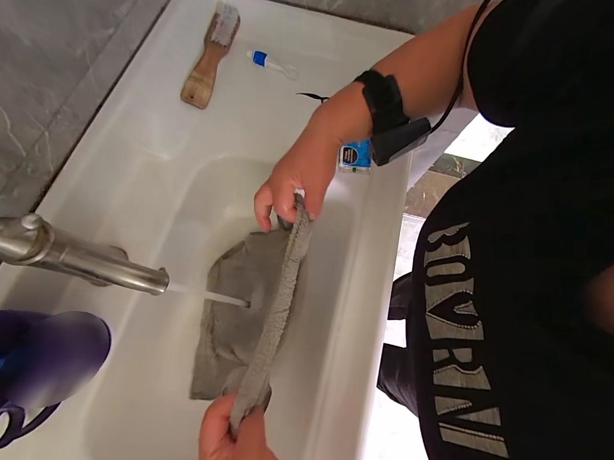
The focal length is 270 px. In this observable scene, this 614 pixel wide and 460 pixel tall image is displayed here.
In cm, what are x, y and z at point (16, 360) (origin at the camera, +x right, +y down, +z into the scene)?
(-30.7, 13.8, 28.3)

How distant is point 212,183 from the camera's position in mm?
476

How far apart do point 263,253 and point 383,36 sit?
0.469 m

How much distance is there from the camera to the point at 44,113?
31.4 cm

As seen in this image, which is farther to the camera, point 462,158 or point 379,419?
point 462,158

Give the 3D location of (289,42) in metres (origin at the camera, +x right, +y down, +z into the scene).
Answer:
(-0.032, -0.350, 0.499)

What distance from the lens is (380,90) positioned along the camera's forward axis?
0.980 feet

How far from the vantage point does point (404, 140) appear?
0.314 m

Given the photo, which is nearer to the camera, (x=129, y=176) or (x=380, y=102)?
(x=380, y=102)

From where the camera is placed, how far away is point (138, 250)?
0.413m

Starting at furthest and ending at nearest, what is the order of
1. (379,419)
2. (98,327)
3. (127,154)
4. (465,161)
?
(465,161) → (379,419) → (127,154) → (98,327)

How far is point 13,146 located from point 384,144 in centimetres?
41.2

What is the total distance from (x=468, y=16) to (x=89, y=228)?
1.769ft

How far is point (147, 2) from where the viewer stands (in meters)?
0.399

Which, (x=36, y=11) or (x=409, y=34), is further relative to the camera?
(x=409, y=34)

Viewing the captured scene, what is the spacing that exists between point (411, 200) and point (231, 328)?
3.264 feet

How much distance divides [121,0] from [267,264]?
0.444 meters

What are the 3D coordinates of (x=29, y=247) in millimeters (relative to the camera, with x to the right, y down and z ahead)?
(-264, 17, 255)

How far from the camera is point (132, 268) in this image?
0.302 metres

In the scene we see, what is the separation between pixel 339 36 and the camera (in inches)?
19.84

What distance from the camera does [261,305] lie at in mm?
500

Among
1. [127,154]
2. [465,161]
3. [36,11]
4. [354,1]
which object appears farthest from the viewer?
[465,161]
